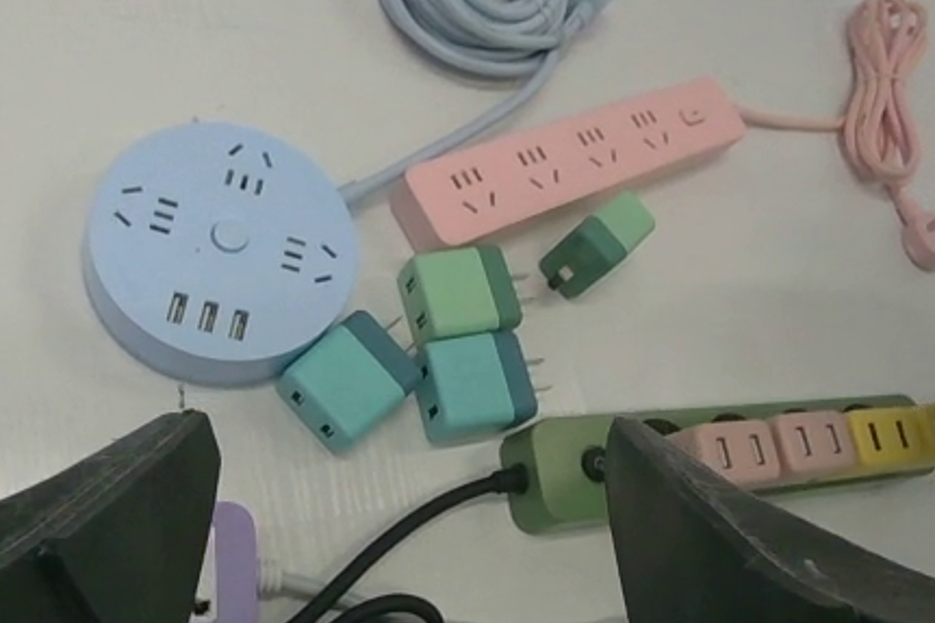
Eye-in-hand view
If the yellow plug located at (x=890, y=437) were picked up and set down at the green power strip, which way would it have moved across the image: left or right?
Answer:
left
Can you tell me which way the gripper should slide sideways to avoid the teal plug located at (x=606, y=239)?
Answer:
left
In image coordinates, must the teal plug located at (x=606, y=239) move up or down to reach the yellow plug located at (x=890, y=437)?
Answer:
down
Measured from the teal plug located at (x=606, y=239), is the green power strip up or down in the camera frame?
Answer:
down
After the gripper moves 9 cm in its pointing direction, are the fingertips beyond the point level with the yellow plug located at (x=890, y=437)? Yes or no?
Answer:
no
